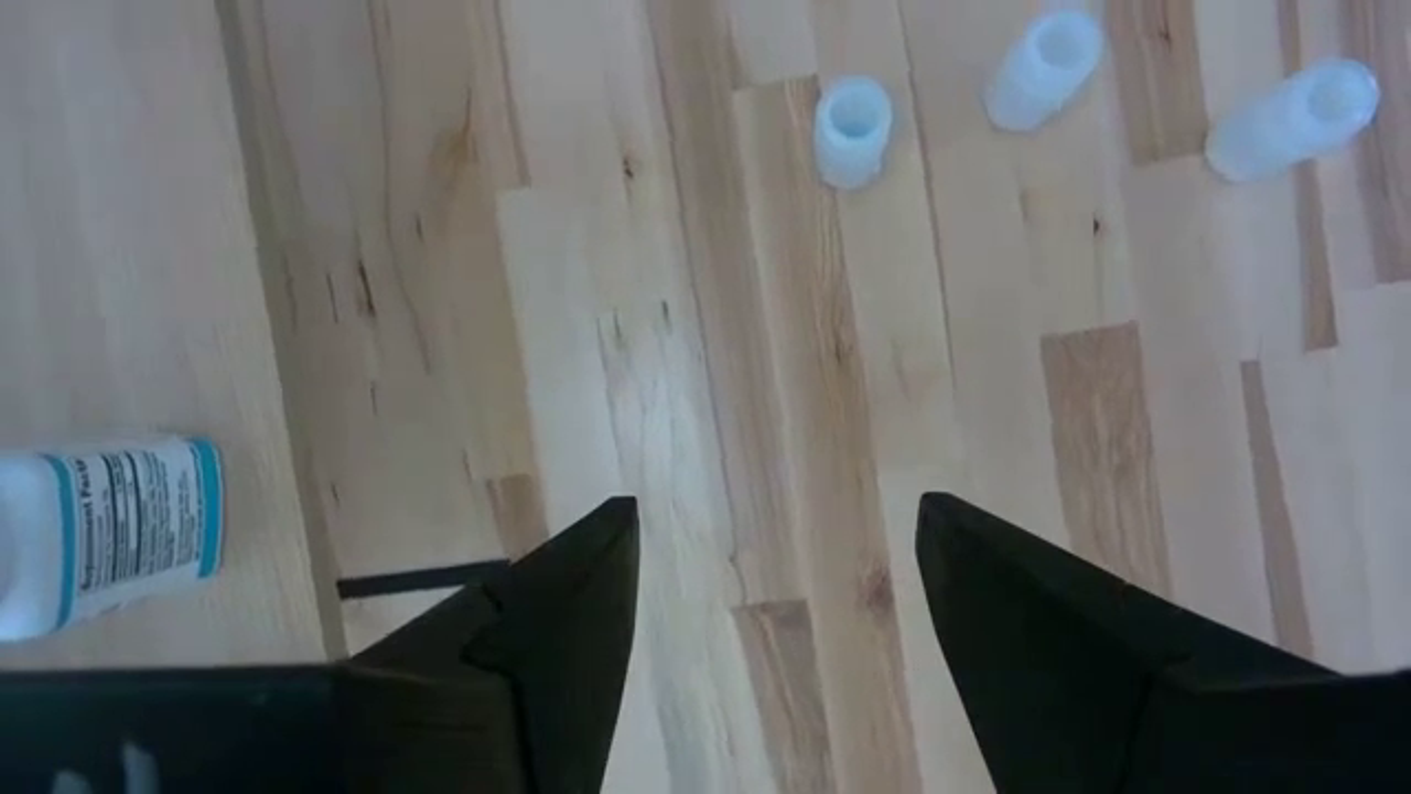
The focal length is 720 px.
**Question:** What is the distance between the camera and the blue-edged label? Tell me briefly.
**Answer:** Depth: 20.0 centimeters.

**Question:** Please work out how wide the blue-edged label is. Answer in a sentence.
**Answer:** I'd say 5.0 centimeters.

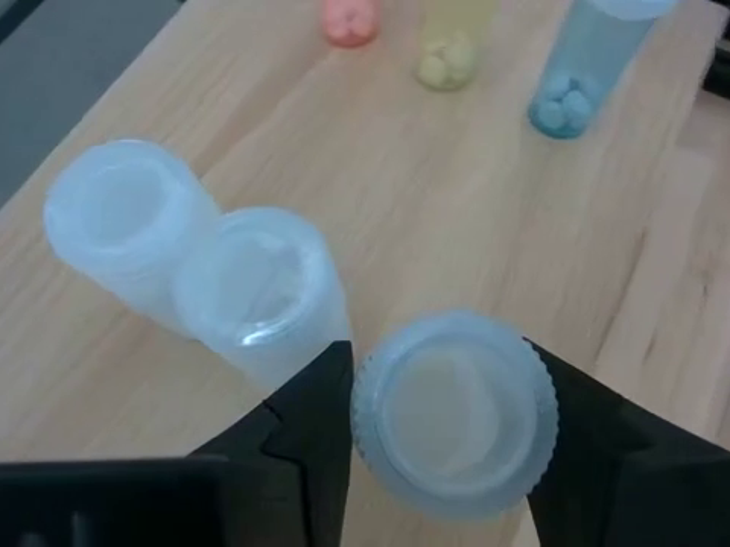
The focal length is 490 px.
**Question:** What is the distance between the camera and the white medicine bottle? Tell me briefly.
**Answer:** Depth: 7.3 centimeters.

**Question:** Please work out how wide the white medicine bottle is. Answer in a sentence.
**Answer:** I'd say 3.0 centimeters.

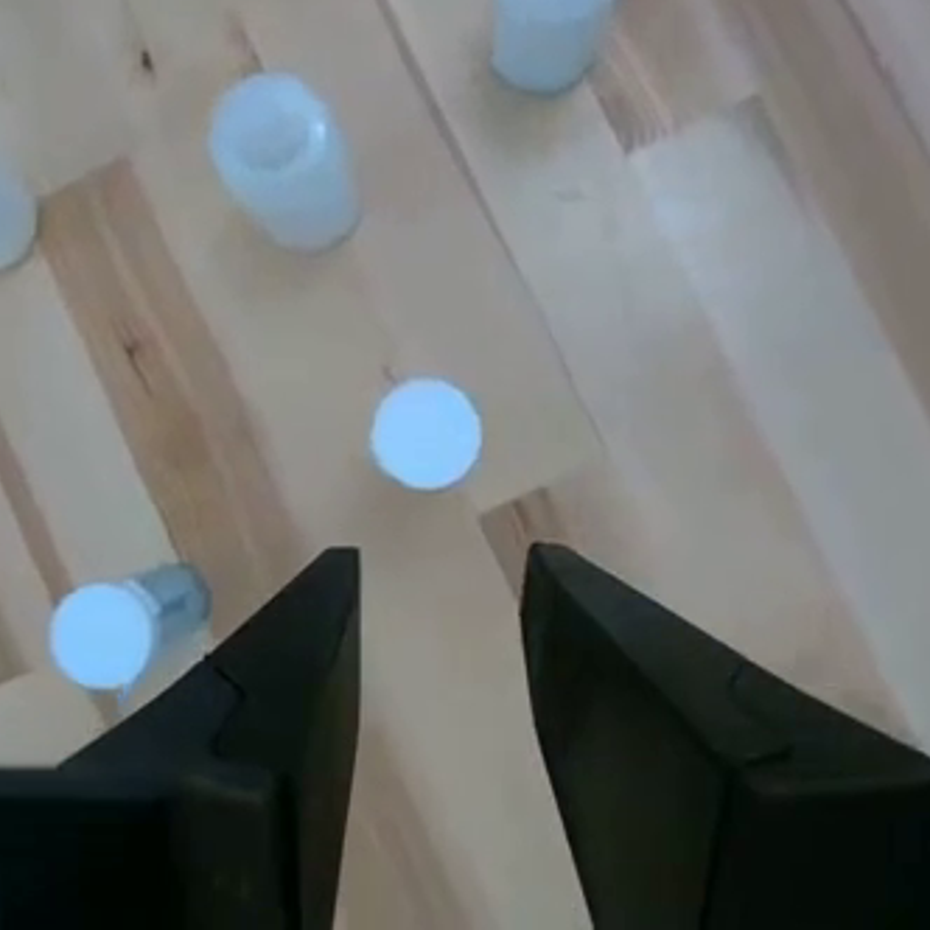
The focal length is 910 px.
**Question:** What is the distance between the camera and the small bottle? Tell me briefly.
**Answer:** Depth: 21.7 centimeters.

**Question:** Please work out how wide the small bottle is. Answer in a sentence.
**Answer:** I'd say 2.7 centimeters.

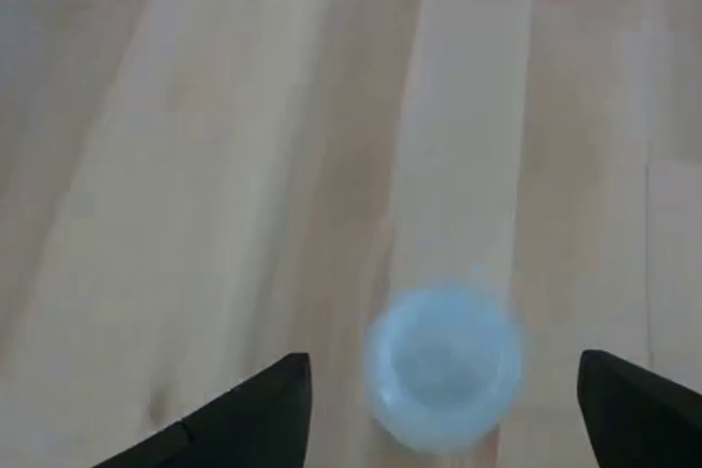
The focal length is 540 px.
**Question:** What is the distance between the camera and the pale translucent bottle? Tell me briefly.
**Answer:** Depth: 16.5 centimeters.

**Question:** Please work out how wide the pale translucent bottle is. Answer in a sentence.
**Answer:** I'd say 4.8 centimeters.

